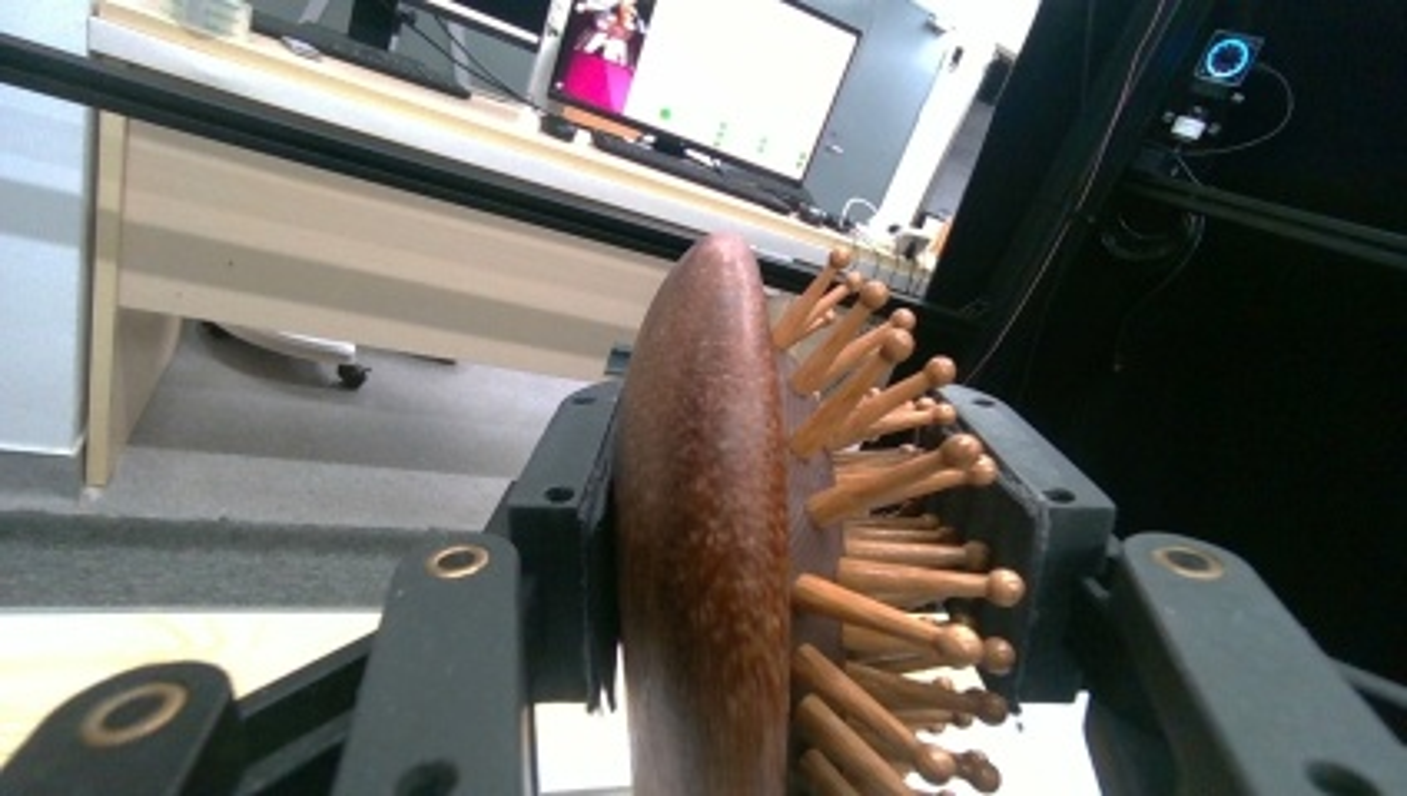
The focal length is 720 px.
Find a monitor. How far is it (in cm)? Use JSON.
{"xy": [715, 74], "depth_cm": 152.6}
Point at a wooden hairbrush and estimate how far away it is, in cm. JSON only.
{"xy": [778, 575], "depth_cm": 7.0}
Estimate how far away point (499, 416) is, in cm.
181.8
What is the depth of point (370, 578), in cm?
120.4
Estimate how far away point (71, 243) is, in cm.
97.5
